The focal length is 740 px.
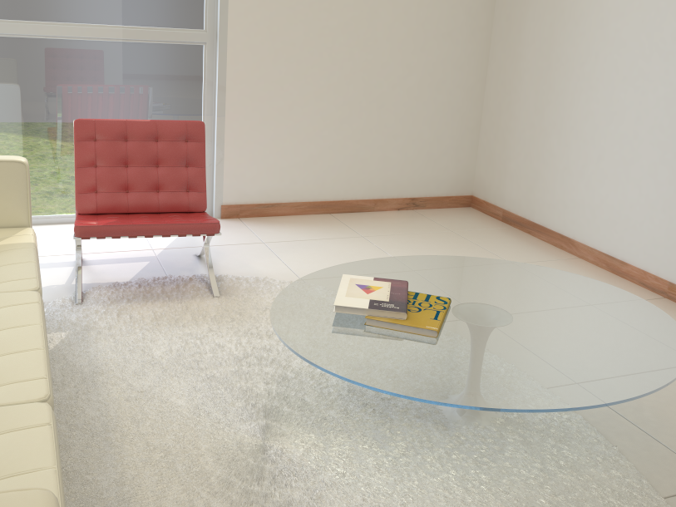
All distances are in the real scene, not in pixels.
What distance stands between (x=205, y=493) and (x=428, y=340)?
0.86m

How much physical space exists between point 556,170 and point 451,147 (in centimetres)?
97

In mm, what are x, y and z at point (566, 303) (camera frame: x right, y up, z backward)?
(886, -193, -2894)

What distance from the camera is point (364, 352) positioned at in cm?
235

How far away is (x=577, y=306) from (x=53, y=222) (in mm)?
3363

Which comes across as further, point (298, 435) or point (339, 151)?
point (339, 151)

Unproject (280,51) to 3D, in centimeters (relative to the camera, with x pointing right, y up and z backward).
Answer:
(-39, 137, -492)

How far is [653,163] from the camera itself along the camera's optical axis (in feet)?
13.9

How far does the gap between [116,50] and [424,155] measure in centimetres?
238

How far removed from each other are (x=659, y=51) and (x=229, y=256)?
272 centimetres

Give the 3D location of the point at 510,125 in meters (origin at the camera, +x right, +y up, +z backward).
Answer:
(1.27, 0.95, -5.41)

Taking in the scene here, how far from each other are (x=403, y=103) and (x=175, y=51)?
1.71 m

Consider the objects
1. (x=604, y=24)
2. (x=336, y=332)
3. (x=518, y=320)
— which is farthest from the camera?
(x=604, y=24)

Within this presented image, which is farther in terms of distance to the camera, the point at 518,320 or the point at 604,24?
the point at 604,24

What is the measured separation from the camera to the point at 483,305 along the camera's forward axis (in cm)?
282

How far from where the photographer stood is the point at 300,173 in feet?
17.3

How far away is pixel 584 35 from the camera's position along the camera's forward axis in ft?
15.2

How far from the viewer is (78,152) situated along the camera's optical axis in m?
3.83

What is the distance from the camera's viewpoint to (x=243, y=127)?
196 inches

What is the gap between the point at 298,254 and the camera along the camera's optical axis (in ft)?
14.8

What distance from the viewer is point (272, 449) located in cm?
251

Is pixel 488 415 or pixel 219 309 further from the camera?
pixel 219 309

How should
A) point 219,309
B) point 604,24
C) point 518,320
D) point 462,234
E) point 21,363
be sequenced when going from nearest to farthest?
point 21,363, point 518,320, point 219,309, point 604,24, point 462,234
